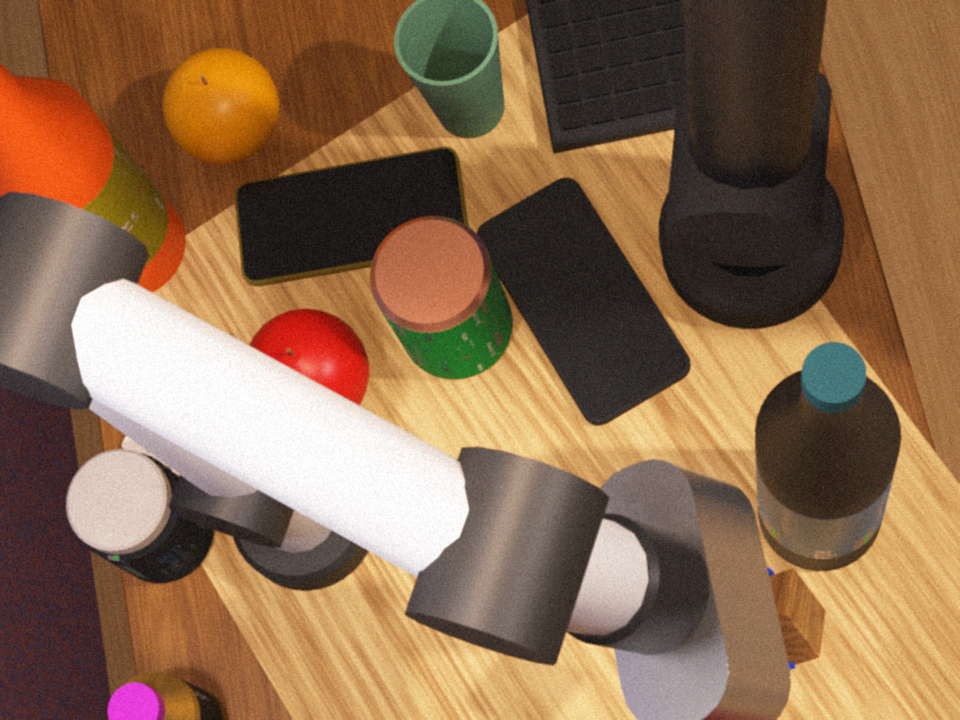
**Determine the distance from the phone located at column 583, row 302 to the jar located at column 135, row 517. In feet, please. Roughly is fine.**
1 ft

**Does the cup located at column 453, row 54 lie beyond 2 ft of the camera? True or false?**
true

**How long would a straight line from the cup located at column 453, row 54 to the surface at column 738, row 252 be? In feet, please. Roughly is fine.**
1 ft

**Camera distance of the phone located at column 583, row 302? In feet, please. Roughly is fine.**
4 ft

